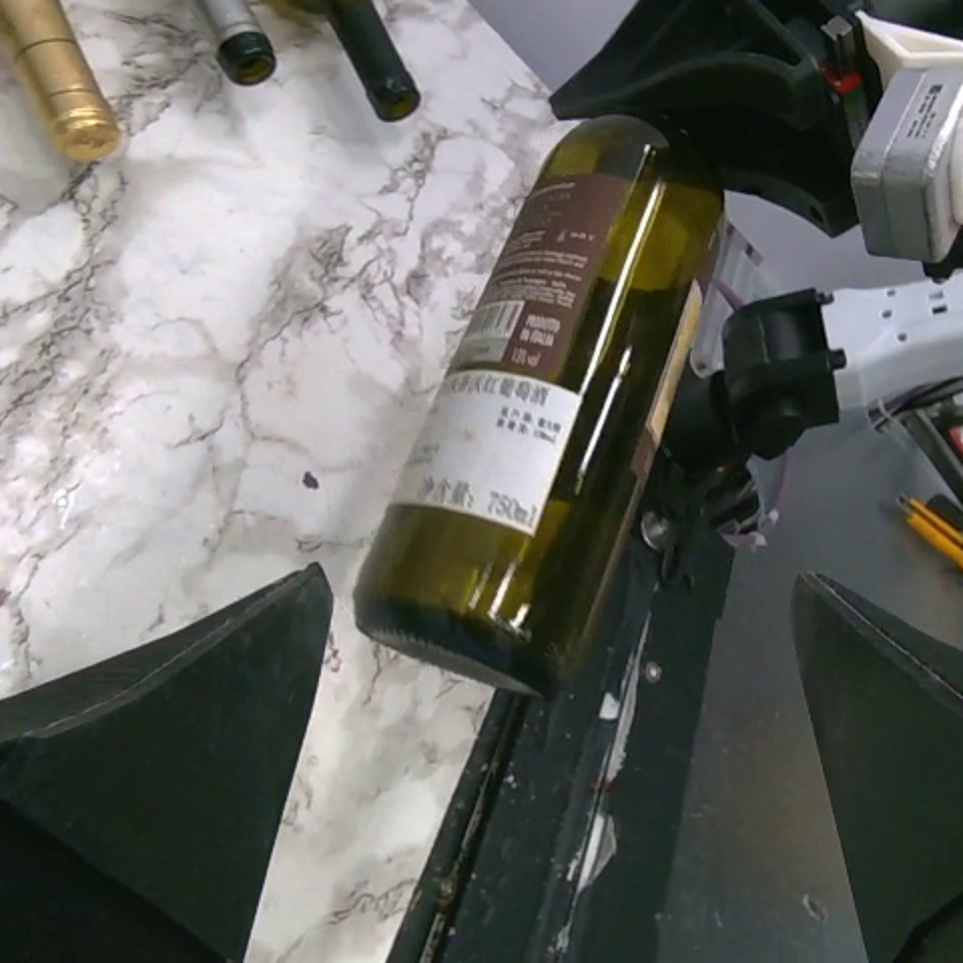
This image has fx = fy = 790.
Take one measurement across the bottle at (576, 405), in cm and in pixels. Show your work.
Real size: about 7.0 cm
Opposite edges: (451, 361), (659, 435)
Size in pixels = sqrt((659 - 451)^2 + (435 - 361)^2) = 221 px
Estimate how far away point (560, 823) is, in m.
0.415
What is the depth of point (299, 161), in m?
0.460
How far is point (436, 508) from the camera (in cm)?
22.3
